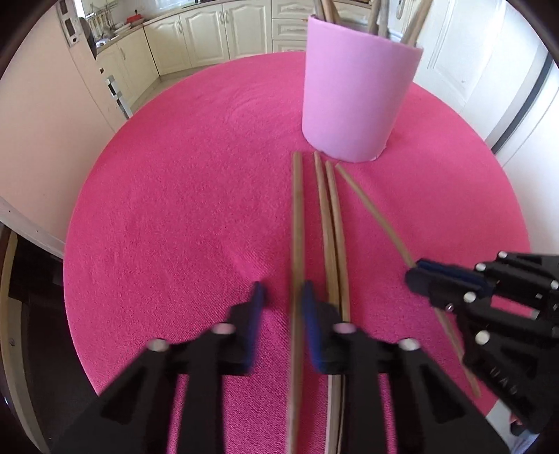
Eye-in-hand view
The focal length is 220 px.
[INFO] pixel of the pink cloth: (175, 210)
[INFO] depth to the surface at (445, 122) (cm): 21.5
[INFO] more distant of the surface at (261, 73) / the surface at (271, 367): surface at (261, 73)
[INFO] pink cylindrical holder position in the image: (356, 98)
